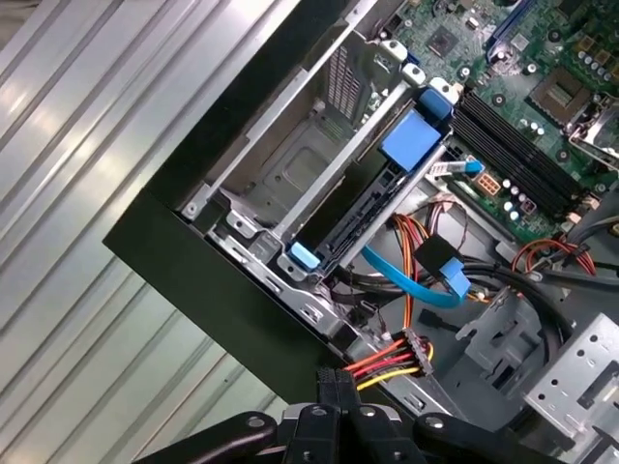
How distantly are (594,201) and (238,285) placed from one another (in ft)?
1.002

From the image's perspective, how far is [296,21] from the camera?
0.185 meters

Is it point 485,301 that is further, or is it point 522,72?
point 522,72

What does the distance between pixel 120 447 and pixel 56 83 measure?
14.07 inches

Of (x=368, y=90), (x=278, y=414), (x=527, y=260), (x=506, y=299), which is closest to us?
(x=368, y=90)

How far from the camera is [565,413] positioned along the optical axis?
19.5 cm

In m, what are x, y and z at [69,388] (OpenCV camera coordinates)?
(-0.235, 0.148, 0.370)

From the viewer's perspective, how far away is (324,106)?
34.9 cm

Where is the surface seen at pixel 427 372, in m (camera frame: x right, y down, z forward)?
(0.058, 0.066, 0.186)

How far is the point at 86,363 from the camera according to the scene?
37.0cm

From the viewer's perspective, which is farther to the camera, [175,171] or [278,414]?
[278,414]

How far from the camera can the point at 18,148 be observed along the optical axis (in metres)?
0.365

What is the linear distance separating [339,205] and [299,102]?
0.135 m

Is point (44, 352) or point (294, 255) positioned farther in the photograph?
point (44, 352)

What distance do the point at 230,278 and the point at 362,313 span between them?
13.3 cm

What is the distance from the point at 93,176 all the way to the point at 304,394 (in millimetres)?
304

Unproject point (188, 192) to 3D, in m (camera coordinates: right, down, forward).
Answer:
(-0.060, -0.022, 0.189)

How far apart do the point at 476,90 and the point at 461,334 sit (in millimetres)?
212

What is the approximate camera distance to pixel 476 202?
1.119 feet

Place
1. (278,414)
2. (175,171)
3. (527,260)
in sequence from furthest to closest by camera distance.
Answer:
(278,414) → (527,260) → (175,171)

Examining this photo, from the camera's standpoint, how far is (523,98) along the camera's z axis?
33.5cm

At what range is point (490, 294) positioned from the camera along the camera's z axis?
1.057ft

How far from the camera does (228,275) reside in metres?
0.188
